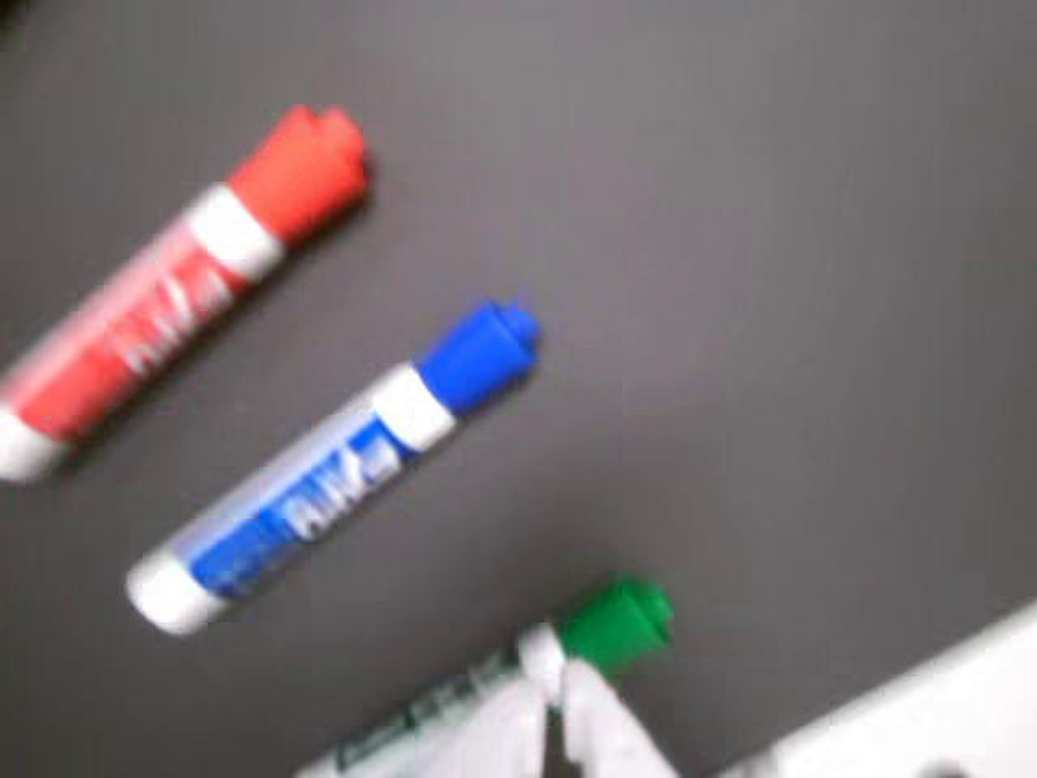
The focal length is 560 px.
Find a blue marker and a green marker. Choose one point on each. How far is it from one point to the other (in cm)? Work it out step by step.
Blue marker: at (331, 470), depth ≈ 13.9 cm
Green marker: at (610, 631), depth ≈ 14.3 cm
Difference across the image ≈ 8.1 cm
Depth difference = 14.3 - 13.9 = 0.4 cm
Total distance = √(difference across the image² + depth difference²) = √(8.1² + 0.4²) = 8.1 cm
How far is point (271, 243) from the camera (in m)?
0.133
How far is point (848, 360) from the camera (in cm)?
13.9
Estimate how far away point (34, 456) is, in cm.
14.3
